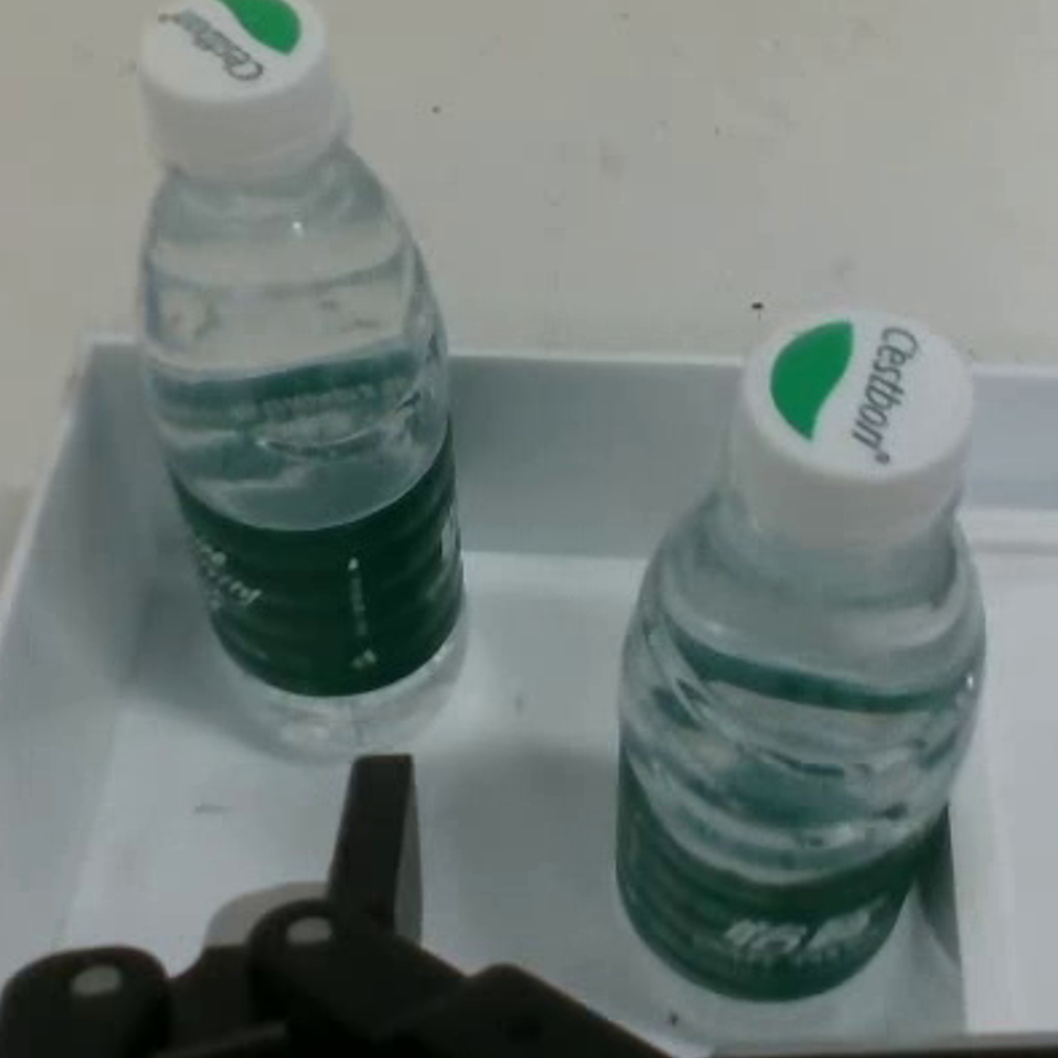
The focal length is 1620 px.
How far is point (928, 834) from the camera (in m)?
0.28
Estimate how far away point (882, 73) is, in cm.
54.8
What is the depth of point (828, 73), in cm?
54.8
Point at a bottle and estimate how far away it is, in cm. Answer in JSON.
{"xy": [290, 317], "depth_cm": 28.4}
